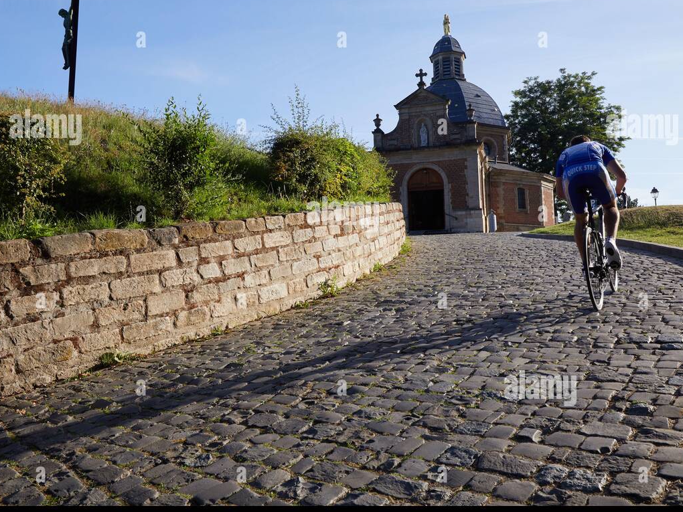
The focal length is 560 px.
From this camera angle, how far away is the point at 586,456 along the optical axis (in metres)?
2.95

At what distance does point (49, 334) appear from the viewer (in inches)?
209

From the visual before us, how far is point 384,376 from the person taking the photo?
4.69 meters

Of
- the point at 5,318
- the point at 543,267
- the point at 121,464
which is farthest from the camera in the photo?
the point at 543,267

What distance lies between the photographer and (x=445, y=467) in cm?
296

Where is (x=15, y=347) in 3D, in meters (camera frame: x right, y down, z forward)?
(-2.94, 0.82, 5.06)

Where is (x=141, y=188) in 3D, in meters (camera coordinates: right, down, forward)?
(-2.74, -0.93, 7.66)

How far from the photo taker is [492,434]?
334 cm

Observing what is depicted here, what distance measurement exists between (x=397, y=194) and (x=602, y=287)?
30.6 metres

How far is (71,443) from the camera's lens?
3696mm

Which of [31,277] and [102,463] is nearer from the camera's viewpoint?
[102,463]

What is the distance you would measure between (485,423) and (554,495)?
94 cm

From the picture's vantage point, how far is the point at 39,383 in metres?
5.19

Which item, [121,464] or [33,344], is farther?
[33,344]

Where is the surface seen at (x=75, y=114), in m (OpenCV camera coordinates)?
(-4.67, -2.48, 9.79)

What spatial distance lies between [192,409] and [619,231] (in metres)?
17.6

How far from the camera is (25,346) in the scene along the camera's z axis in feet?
16.9

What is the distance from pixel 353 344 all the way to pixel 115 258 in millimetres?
2667

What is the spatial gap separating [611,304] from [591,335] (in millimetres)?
1718

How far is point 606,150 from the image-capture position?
22.5ft

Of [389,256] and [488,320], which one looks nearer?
[488,320]

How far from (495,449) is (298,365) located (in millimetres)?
2428
